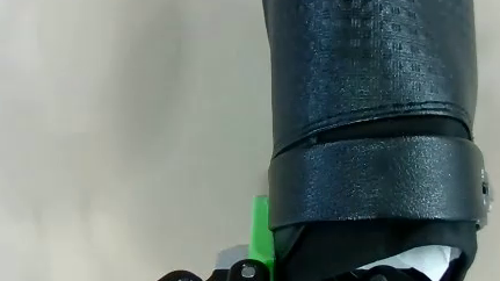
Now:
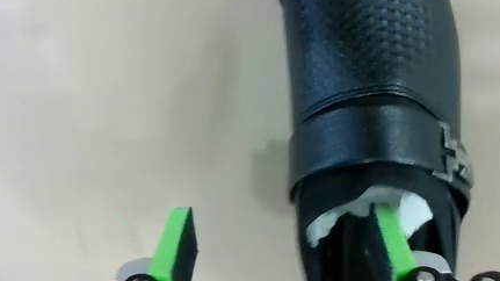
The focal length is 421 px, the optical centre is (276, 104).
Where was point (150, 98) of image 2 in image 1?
[113, 88]
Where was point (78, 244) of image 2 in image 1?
[37, 230]
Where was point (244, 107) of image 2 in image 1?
[200, 100]
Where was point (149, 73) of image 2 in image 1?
[113, 64]
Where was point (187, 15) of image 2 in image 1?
[153, 10]
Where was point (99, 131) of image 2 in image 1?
[63, 119]
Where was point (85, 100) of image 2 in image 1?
[52, 88]
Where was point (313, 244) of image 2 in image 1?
moved
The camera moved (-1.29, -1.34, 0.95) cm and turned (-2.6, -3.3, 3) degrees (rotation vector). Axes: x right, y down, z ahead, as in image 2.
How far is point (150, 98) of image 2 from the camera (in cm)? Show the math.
Match in image 1: (113, 88)
Lens distortion: too large to triangulate
Estimated depth ≈ 26.0 cm
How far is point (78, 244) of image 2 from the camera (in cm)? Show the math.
Match in image 1: (37, 230)
Lens distortion: too large to triangulate
Estimated depth ≈ 29.5 cm
